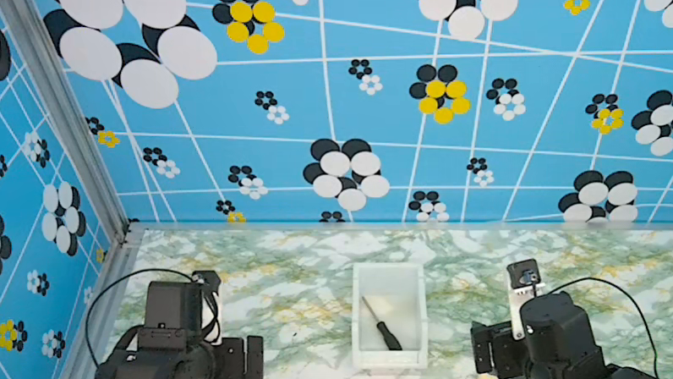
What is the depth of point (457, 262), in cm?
117.1
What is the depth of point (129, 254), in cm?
121.0
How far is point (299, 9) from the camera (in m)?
0.929
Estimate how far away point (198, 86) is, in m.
1.030
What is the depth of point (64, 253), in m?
1.094
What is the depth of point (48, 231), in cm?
103.9
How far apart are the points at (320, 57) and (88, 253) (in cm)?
57.4
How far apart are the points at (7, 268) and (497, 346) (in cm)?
71.7
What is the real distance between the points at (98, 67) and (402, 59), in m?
0.488
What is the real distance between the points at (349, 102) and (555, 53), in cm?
34.4
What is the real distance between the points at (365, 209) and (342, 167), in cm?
11.3
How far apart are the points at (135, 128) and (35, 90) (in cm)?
16.1
